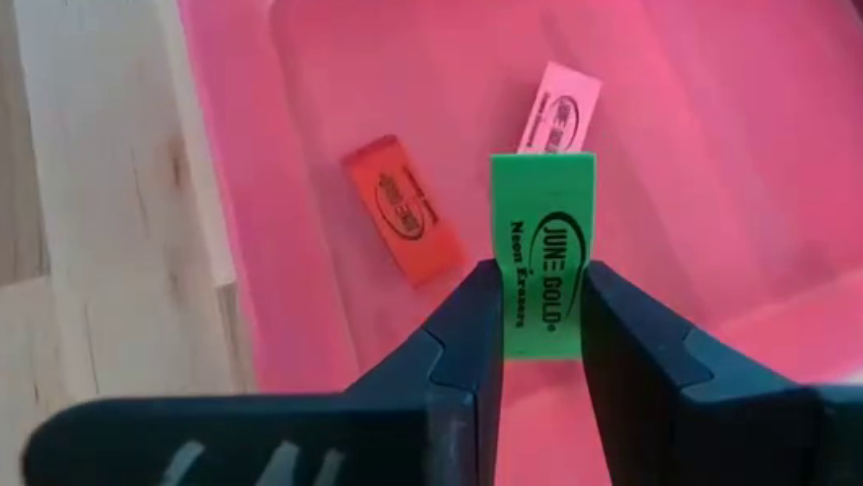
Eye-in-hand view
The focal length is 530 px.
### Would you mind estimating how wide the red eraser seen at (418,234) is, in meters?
0.019m.

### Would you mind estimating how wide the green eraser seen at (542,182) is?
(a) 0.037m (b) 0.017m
(b)

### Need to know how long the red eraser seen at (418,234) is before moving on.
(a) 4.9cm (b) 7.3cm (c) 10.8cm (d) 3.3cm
(a)

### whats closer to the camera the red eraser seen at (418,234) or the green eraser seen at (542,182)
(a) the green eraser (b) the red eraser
(a)

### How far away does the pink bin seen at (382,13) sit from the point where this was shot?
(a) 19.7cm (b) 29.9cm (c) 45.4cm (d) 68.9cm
(a)

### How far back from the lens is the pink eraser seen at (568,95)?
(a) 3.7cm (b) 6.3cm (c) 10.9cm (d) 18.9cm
(d)

